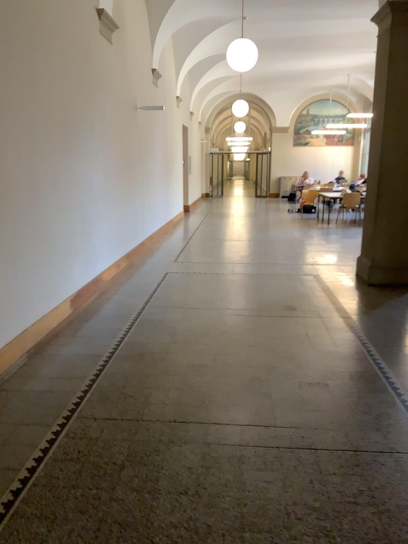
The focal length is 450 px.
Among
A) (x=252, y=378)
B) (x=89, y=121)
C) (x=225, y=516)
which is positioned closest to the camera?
(x=225, y=516)

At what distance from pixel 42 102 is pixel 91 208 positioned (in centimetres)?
135

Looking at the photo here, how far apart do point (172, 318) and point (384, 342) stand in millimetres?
1958

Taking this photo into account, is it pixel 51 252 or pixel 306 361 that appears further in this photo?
pixel 51 252

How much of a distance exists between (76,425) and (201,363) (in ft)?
3.75

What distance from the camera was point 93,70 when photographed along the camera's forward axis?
16.2ft

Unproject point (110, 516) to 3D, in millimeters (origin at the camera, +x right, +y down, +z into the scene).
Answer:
(-394, 1064, 1925)

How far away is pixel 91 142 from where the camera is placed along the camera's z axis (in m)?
4.88

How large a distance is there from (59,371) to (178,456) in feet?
4.40

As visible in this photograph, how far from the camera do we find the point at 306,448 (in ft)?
8.00

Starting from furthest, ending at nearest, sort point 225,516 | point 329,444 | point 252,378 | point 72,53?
point 72,53, point 252,378, point 329,444, point 225,516

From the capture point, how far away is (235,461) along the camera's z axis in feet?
7.66

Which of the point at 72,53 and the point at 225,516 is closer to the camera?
the point at 225,516

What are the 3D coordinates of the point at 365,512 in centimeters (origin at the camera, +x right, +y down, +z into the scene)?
(71, 107, 197)

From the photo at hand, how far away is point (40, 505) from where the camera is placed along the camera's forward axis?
2002mm

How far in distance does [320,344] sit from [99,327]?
2.02m

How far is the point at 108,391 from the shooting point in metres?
3.03

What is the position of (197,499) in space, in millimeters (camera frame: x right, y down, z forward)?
(-25, 1049, 2035)

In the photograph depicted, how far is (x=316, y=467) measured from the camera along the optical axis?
228 centimetres

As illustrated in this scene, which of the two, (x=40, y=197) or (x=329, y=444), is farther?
(x=40, y=197)

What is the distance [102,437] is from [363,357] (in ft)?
7.16

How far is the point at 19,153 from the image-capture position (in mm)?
3438

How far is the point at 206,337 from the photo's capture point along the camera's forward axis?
4008 mm
